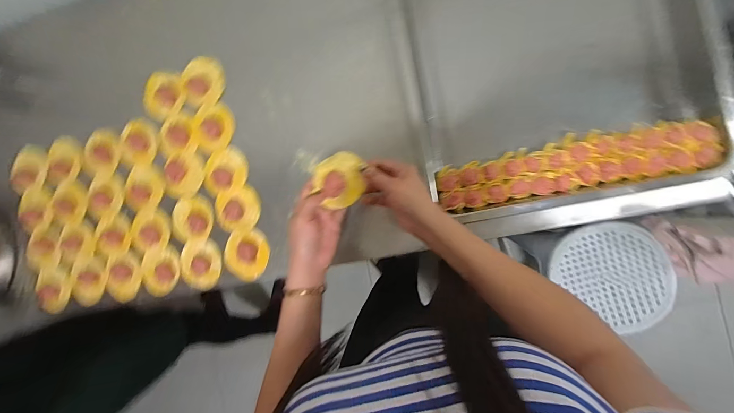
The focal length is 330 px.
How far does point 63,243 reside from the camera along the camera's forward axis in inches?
25.15

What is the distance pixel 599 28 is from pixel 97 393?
4.114 feet

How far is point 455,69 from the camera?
637mm

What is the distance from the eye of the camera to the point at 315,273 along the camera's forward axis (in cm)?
42.2

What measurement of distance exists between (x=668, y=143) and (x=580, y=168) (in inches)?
4.33

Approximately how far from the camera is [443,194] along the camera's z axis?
49.0 cm

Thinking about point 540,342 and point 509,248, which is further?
point 509,248

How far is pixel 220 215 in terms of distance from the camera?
1.902 ft

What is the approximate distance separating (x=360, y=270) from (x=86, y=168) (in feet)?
2.952

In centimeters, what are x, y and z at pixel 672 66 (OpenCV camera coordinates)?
(41.3, -19.0, 44.2)

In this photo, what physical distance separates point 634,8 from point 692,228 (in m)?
0.996

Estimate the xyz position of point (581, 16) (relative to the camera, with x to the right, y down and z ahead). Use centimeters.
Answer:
(34.4, -30.5, 52.4)

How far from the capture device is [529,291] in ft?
1.115

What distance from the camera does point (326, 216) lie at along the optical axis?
1.488ft

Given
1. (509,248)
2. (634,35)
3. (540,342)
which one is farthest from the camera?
(509,248)

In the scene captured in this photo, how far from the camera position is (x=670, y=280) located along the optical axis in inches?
29.37

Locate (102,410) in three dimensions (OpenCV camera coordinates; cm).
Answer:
(-63.7, 49.2, 78.7)

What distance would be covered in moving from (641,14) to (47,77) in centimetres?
111.9

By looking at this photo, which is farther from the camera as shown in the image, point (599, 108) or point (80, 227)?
point (80, 227)

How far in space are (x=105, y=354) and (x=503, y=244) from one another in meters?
1.162

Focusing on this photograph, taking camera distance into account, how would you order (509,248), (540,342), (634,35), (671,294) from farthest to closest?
(509,248) > (671,294) > (634,35) > (540,342)

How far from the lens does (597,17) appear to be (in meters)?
0.508

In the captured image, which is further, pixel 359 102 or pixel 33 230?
pixel 33 230
